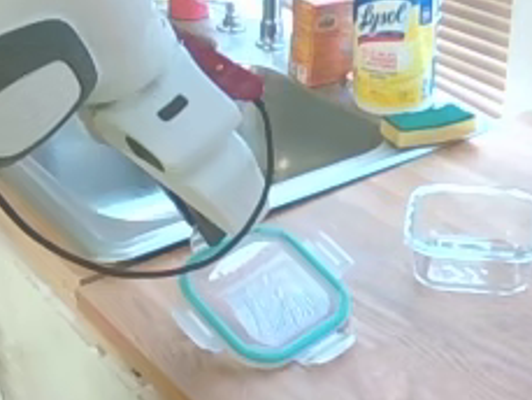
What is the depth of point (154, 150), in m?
0.597
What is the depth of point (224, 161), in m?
0.621
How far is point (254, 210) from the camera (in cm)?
65.4
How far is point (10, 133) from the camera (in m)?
0.525
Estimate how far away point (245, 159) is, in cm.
62.8
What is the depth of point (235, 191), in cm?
63.3
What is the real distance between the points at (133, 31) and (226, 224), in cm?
14.8
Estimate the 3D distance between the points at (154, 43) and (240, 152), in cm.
9.1
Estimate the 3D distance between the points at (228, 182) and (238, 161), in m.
0.016
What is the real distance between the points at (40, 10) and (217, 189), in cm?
16.5
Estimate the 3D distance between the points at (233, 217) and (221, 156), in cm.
4.7
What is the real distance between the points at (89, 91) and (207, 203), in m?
0.114
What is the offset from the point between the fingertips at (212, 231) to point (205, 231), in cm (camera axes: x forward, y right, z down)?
-2.4, -0.2, 0.0
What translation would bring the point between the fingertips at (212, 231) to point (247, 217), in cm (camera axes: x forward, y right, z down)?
-14.5, 4.8, -1.1
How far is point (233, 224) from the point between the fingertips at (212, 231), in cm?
15.7
